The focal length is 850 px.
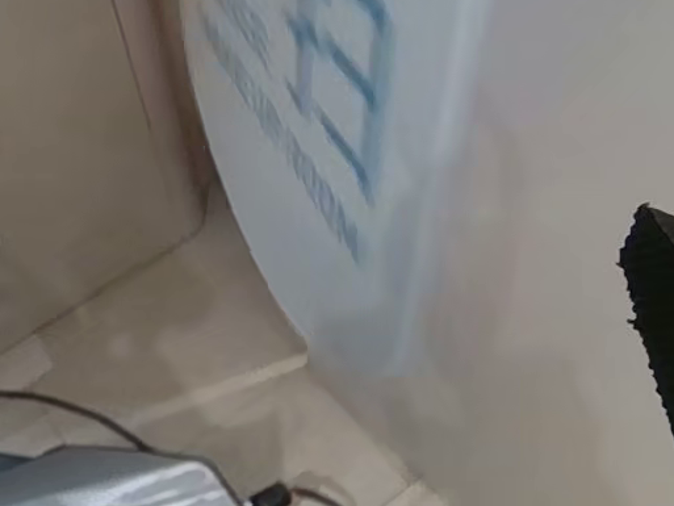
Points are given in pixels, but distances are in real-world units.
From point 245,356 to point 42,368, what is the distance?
10.45 inches

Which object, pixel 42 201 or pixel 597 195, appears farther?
pixel 42 201

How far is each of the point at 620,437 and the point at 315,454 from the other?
463mm

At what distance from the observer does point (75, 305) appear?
43.48 inches

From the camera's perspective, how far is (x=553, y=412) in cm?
65.6

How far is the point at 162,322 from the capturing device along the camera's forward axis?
1101 mm

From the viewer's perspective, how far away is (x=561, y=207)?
1.646 ft

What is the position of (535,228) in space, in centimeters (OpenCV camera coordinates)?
(11.7, -1.5, 53.4)

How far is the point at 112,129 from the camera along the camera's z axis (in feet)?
3.187

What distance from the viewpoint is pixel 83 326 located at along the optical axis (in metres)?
1.095

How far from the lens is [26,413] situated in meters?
1.022

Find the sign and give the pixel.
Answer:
(305, 91)

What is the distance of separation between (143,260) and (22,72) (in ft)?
1.231

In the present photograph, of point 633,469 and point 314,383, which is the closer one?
point 633,469

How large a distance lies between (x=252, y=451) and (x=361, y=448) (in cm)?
13.0

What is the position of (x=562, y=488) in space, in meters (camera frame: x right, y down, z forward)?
(0.183, 0.196, 0.723)

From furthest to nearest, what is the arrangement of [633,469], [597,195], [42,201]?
[42,201]
[633,469]
[597,195]

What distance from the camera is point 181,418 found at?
1027mm
